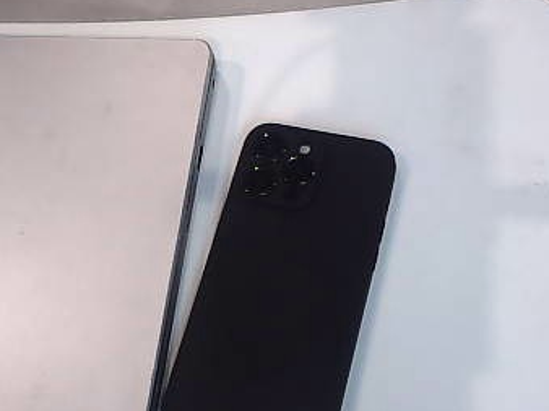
### delta depth the spot at (x=405, y=78) vs the spot at (x=458, y=379), in centimetres?
About 5.8 cm.

### What's the camera depth reading for the phone at (x=283, y=289), in centimetres?
About 34.7 cm.

### the spot at (x=400, y=82) further from lens than the spot at (x=525, y=307)
Reply YES or NO.
YES.

### Estimate the distance between the camera and the spot at (x=56, y=384). In centimetres, please.
About 34.9 cm.

### How far away from the viewer does the white table at (x=478, y=283) sit, in centimetres?
About 35.1 cm.

### What distance separates the spot at (x=458, y=379) from the white table at (x=478, y=283), in centimetres?
About 4.6 cm.

